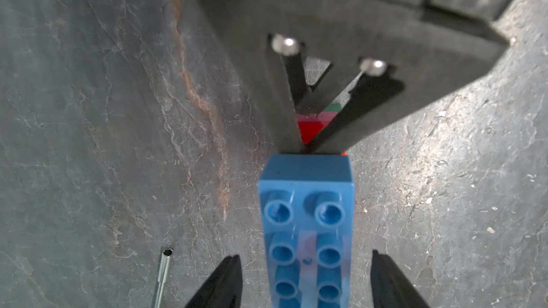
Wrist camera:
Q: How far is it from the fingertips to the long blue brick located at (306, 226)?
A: Roughly 2.6 centimetres
